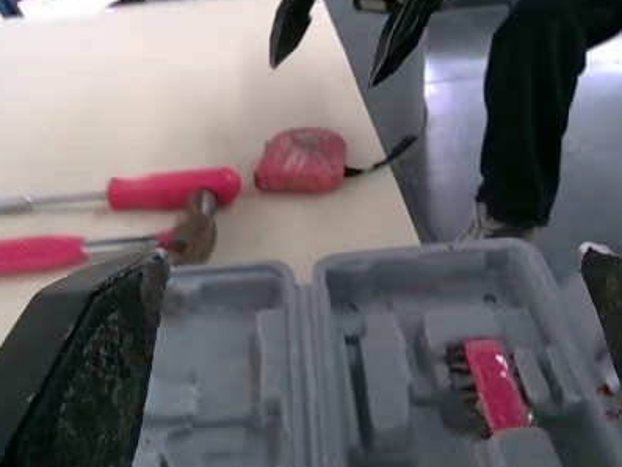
camera-to-surface at <58, 262> minus camera-to-surface at <77, 403> (mm)? Leave out the unit. Answer: 293
I'd like the distance from the camera to the surface at <271, 171>. Use mm. Leave out the unit. Answer: 397
how much behind the surface at <384, 336> is the surface at <524, 217>
Use mm. Leave out the unit. Answer: 966
Guess how far the surface at <444, 251> is from the lens. Use mm. Leave out the unit. Answer: 318
At what distance from the camera does the surface at <351, 381> appear (mm)? Leave out the unit. Answer: 268
For the log: distance between the surface at <444, 251> and the surface at <524, 217> (mm)? Leave out the unit. Answer: 999
